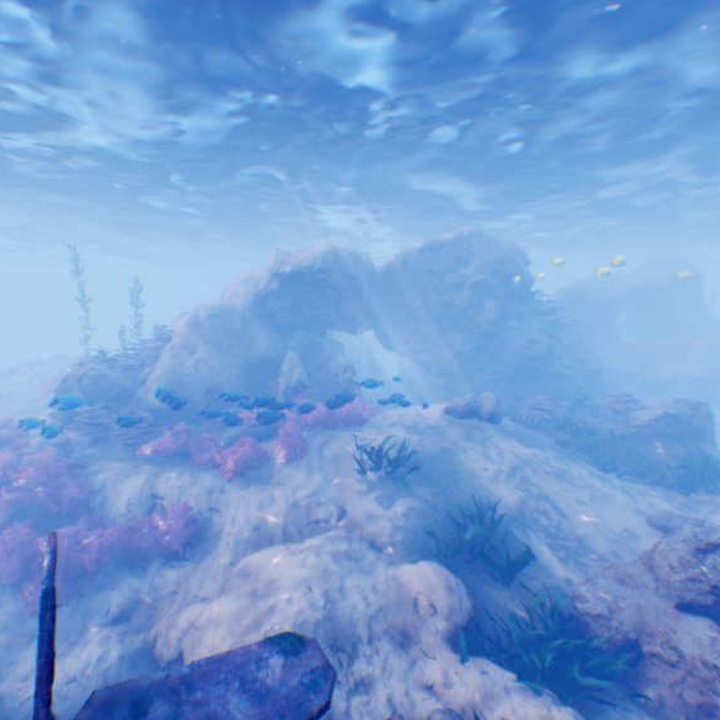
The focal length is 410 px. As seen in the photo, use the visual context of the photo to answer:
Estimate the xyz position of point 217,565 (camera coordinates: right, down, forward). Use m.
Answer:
(-3.40, 4.91, 9.35)

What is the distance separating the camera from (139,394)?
14.4 metres

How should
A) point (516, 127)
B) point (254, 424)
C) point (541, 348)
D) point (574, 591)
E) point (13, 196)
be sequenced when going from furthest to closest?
point (13, 196) > point (541, 348) > point (516, 127) > point (254, 424) > point (574, 591)

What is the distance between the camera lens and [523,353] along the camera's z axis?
1982cm

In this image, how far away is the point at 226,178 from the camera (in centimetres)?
2077

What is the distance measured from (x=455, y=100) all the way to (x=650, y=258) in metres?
49.2

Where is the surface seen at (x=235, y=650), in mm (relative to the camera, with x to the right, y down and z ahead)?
(-1370, 3192, 4275)

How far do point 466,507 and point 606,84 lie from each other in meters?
13.3

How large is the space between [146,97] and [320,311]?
31.6 feet

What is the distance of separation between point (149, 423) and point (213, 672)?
1073 cm

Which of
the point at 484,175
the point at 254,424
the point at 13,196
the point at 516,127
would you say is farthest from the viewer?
the point at 13,196

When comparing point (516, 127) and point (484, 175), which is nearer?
point (516, 127)

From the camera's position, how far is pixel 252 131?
15637 mm

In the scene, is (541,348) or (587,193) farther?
(587,193)

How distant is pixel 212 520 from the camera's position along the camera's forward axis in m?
10.3

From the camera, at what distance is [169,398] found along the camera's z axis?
10864 mm

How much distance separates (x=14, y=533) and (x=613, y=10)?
18.8 m

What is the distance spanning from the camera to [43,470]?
10.9 m

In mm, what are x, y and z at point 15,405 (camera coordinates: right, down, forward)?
(-15253, 2045, 17213)

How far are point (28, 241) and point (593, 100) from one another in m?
45.1

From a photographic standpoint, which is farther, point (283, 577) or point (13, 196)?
point (13, 196)

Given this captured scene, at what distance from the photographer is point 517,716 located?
5.33 metres

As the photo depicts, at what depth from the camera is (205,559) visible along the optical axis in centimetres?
960
